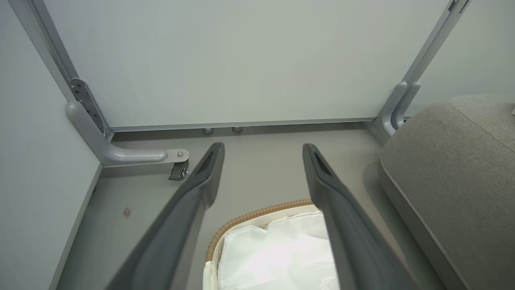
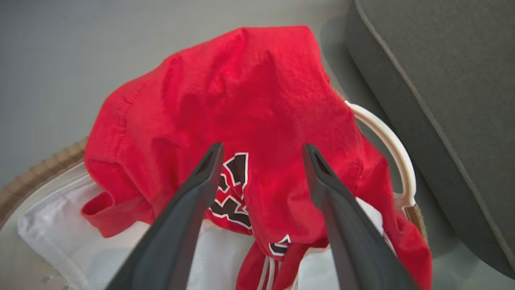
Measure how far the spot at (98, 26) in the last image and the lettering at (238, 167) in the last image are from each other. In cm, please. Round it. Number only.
33
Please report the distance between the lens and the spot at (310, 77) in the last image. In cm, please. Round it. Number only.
14
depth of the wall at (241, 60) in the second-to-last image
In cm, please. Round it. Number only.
50
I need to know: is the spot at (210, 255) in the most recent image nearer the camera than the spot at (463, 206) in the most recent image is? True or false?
True.
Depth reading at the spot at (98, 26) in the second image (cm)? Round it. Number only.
30
